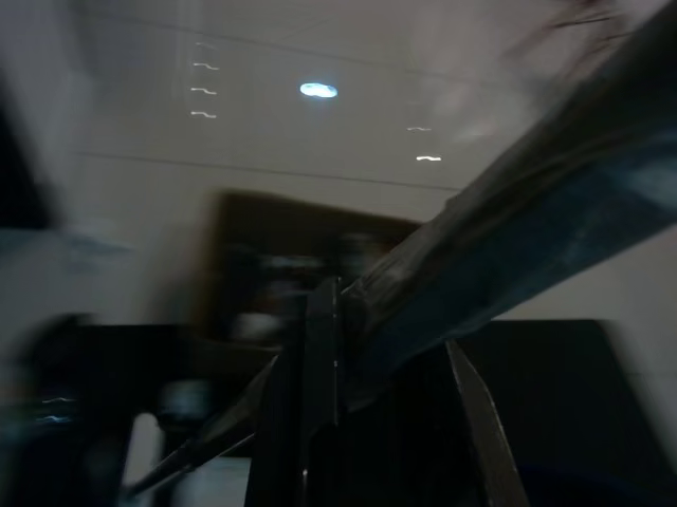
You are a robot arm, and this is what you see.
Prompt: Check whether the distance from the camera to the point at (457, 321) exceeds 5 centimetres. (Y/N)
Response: Y

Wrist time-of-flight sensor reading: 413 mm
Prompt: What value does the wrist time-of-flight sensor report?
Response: 413 mm

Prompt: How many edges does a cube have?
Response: A cube has twelve edges.

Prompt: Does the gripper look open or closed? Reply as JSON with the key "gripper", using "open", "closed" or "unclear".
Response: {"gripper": "unclear"}

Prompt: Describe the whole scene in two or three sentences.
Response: The photo is dark and blurry, with a long, wrapped-looking bar running diagonally from the upper right toward dark gripper-like parts near the bottom center. Behind it are a pale surface with thin lines and small bright reflections, a brown box-like shape holding unclear items, and several black shapes.

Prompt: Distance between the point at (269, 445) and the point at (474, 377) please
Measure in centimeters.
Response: 3.6 centimetres

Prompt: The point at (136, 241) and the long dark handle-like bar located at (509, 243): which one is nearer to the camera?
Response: the long dark handle-like bar located at (509, 243)

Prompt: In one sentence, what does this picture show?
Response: It shows a dim, blurred view of a long diagonal bar and dark mechanical-looking parts in front of a pale surface with small bright reflections.

